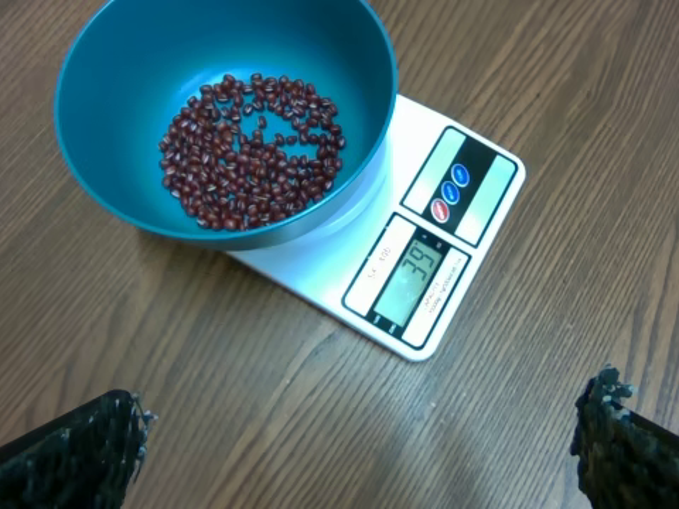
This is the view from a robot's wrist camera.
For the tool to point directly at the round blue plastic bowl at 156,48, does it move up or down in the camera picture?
Up

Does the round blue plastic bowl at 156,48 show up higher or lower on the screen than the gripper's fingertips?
Higher

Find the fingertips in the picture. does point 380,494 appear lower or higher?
Lower

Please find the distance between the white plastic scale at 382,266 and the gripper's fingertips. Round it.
18 cm

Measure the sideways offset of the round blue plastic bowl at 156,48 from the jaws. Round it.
12 cm left

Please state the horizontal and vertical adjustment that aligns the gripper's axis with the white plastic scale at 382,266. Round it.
1 cm right, then 6 cm down

